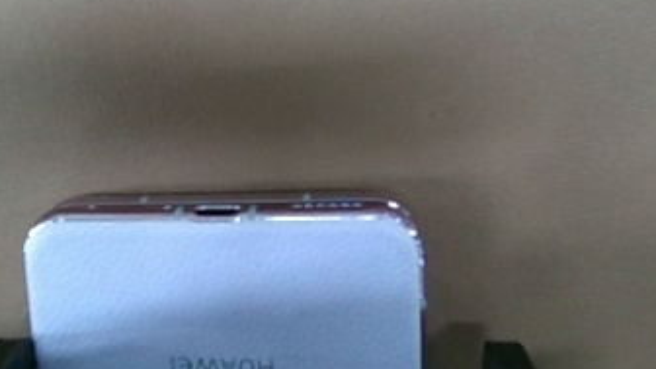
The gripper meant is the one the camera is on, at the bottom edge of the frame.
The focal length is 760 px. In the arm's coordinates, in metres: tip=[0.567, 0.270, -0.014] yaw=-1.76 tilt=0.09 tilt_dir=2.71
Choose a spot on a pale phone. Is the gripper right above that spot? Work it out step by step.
Pale phone: pixel (231, 338)
Where the gripper would land: (261, 359)
Error right in the picture ≈ -0.003 m
Error up in the picture ≈ 0.018 m
Picture right, in the arm's axes = (cos(yaw), sin(yaw)) = (cos(-1.76), sin(-1.76)) = (-0.188, -0.982)
Picture up, in the arm's axes = (-sin(yaw), cos(yaw)) = (0.982, -0.188)
Move = error right × picture right + error up × picture up = -0.003 × (-0.188, -0.982) + 0.018 × (0.982, -0.188) = (0.018, 0.000) m
Target = tip + move = (0.567, 0.270) + (0.018, 0.000) = (0.585, 0.270) m
Length of the move = √(0.018² + 0.000²) = 0.018 m
Lined up (within 0.02 m)? 0.018 < 0.02, so yes
